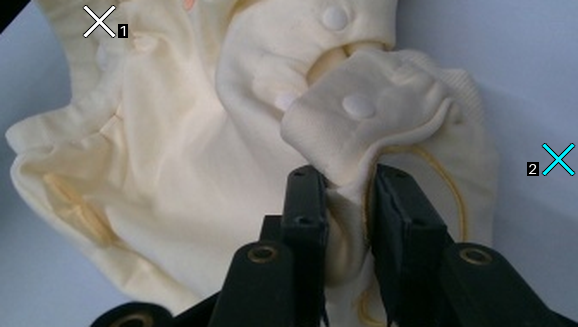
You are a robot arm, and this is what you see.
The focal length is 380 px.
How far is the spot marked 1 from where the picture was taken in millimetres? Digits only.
233
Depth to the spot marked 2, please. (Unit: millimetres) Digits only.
147
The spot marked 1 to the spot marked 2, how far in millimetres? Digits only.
256
